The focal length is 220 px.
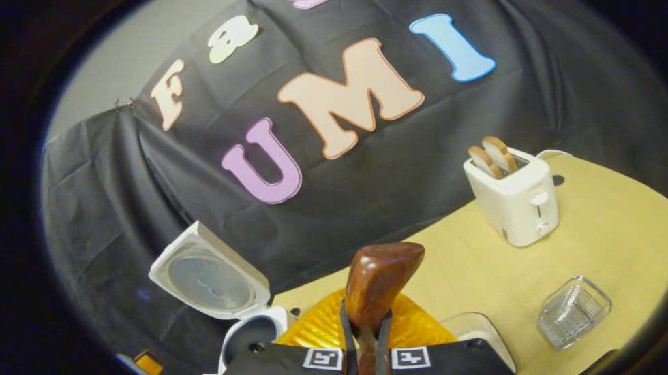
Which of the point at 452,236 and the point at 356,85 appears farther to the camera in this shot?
the point at 356,85

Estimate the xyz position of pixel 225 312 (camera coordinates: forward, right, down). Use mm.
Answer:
(443, -309, 368)

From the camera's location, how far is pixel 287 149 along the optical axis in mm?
695

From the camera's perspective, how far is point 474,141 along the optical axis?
0.57 meters

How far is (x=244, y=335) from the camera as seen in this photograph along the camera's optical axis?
0.38 m

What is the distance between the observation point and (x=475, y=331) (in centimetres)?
22.4

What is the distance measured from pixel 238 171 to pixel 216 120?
238mm

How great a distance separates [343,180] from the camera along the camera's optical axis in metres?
0.70

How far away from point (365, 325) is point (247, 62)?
0.84m

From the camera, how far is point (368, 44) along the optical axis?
546mm

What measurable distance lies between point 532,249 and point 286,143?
29.36 inches

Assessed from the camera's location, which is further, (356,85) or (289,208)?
(289,208)

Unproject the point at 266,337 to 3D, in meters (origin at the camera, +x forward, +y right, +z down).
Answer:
(0.371, -0.173, 0.382)

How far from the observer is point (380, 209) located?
0.72m

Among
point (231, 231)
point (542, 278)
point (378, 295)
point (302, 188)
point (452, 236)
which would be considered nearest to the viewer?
point (378, 295)

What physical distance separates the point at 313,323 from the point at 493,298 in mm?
383

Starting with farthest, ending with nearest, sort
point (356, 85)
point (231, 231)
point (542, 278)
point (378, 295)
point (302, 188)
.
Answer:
1. point (231, 231)
2. point (302, 188)
3. point (356, 85)
4. point (542, 278)
5. point (378, 295)

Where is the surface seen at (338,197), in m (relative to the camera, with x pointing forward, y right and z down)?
(0.729, 0.014, 0.038)

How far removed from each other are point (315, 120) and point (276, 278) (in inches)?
28.94

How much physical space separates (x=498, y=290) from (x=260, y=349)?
425 mm

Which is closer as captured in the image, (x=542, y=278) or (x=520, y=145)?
(x=542, y=278)

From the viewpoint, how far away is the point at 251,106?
0.66m

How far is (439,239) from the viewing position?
1.759 feet
